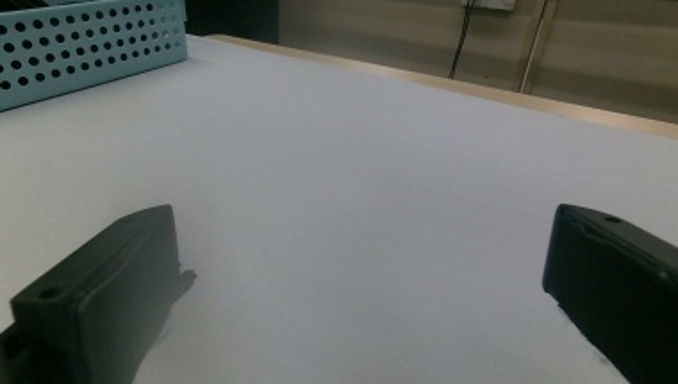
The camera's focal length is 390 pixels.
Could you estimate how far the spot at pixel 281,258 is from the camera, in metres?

0.210 m

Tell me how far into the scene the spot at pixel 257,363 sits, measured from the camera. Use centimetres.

15.9 cm

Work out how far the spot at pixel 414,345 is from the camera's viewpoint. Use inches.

6.6 in

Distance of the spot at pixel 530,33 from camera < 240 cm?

yes

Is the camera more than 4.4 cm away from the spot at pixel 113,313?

yes

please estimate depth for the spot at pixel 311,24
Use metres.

1.660 m

